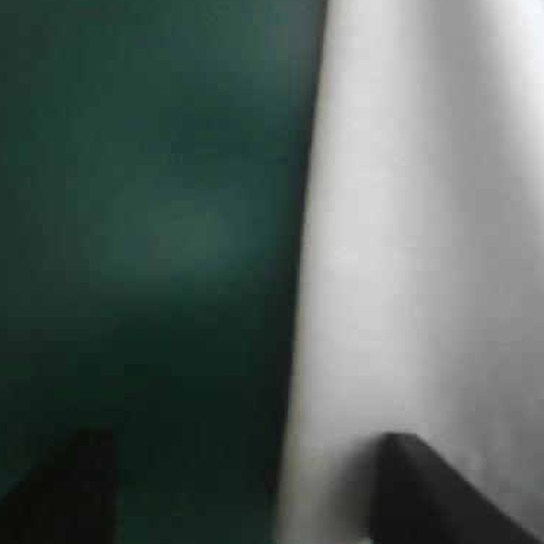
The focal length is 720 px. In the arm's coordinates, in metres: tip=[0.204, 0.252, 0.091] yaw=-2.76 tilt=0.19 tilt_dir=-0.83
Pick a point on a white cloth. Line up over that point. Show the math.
White cloth: at (502, 306)
Where the gripper would land: (250, 466)
Error right in the picture: about 0.041 m
Error up in the picture: about 0.031 m
Picture right, in the arm's axes = (cos(yaw), sin(yaw)) = (cos(-2.76), sin(-2.76)) = (-0.928, -0.372)
Picture up, in the arm's axes = (-sin(yaw), cos(yaw)) = (0.372, -0.928)
Move = error right * picture right + error up * picture up = 0.041 * (-0.928, -0.372) + 0.031 * (0.372, -0.928) = (-0.027, -0.044) m
Target = tip + move = (0.204, 0.252) + (-0.027, -0.044) = (0.177, 0.208) m
Distance to move = sqrt((-0.027)^2 + (-0.044)^2) = 0.052 m
Already lined up (within 0.02 m)? 0.052 >= 0.02, so no
